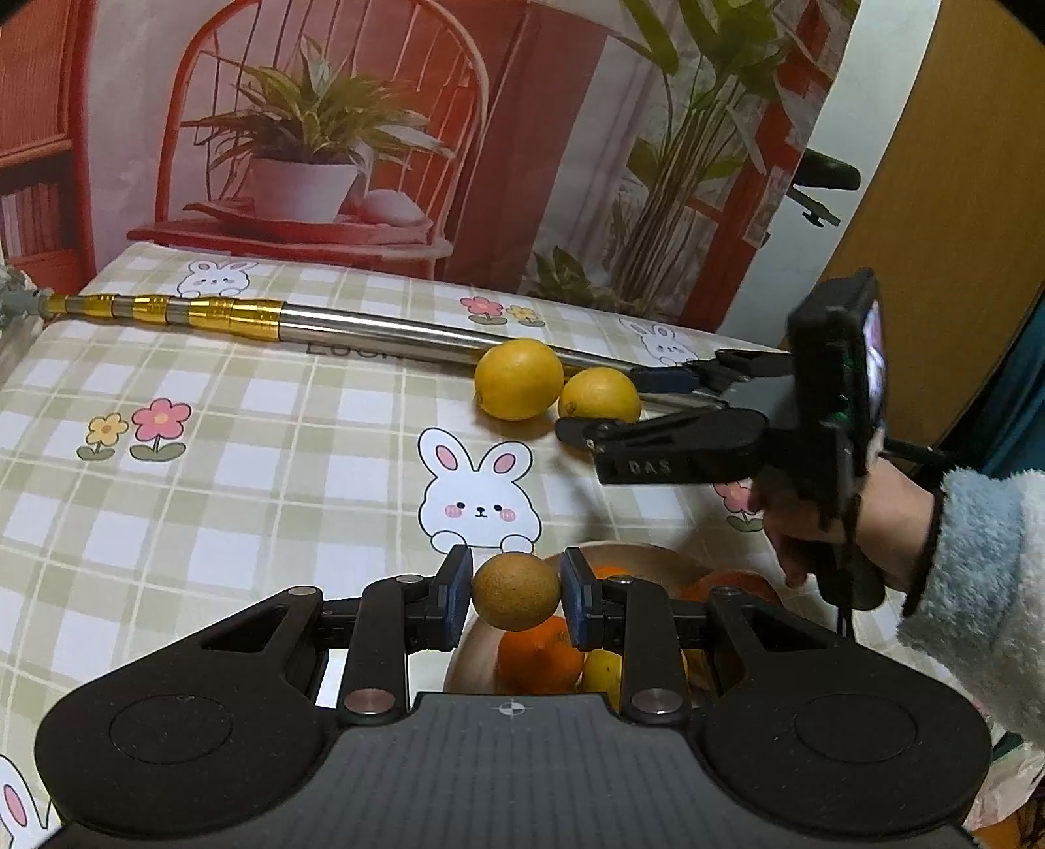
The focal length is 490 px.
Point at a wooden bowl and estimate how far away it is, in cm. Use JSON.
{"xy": [469, 673], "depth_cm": 18.5}
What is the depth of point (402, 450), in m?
0.294
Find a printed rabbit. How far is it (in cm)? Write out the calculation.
Location: (481, 508)
Edge pixels: (425, 490), (523, 490)
Span in pixels = 523 - 425 = 98 px
True span ≈ 6.0 cm
Depth = focal length * true span / span in pixels = 490 * 6.0 / 98 = 30.0 cm
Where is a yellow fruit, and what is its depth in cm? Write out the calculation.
Location: (520, 375)
Edge pixels: (474, 384), (564, 374)
Span in pixels = sqrt((564 - 474)^2 + (384 - 374)^2) = 91 px
True span ≈ 6.0 cm
Depth = focal length * true span / span in pixels = 490 * 6.0 / 91 = 32.3 cm
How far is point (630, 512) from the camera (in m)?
0.311
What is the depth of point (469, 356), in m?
0.357
